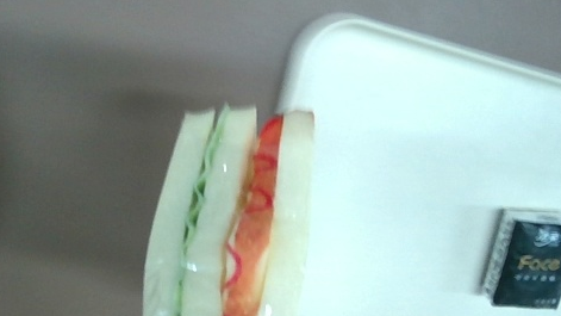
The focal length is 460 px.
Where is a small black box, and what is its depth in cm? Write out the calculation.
Position in the image: (537, 241)
Opposite edges: (519, 305), (545, 212)
Size in the image = sqrt((545 - 519)^2 + (305 - 212)^2) = 97 px
Actual size ≈ 7.3 cm
Depth = focal length * actual size / size in the image = 460 * 7.3 / 97 = 34.6 cm
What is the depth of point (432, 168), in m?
0.344
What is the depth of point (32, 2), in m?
0.296
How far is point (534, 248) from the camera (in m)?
0.339
